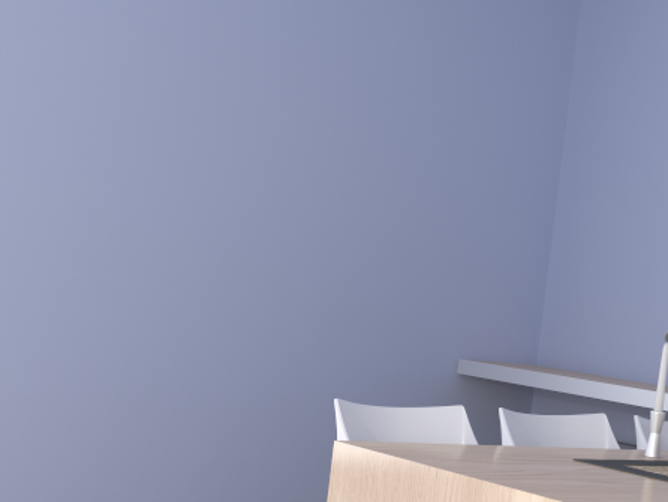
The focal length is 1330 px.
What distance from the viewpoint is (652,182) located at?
5.40m

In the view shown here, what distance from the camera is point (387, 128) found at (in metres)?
5.26

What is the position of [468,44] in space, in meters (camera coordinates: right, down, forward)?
(0.55, -0.85, 5.49)

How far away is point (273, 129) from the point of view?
495 cm

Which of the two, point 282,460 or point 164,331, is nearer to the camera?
point 164,331

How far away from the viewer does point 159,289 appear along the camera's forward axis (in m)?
4.70

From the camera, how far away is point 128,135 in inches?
181

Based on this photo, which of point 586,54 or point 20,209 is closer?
point 20,209

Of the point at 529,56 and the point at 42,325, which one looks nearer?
the point at 42,325

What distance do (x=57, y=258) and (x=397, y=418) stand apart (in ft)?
4.92

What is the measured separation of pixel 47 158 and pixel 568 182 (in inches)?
93.8

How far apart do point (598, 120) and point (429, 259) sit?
991 mm

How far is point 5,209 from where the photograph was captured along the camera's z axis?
4.36m

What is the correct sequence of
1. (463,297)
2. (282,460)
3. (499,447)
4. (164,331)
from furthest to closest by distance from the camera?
(463,297), (282,460), (164,331), (499,447)

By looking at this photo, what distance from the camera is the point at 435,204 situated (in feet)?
17.8

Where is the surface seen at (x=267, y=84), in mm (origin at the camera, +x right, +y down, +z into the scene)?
(-241, -606, 4926)

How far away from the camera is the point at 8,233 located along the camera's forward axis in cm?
437

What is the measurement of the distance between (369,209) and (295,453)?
99 cm

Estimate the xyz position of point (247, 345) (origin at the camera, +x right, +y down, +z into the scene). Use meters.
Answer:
(-0.32, 0.35, 4.93)

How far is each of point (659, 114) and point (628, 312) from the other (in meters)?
0.82

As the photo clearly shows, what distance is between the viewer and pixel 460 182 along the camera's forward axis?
18.0 feet

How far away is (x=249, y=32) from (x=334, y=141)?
54 centimetres

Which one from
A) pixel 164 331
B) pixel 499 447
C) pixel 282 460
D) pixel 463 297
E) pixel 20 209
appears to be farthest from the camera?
pixel 463 297
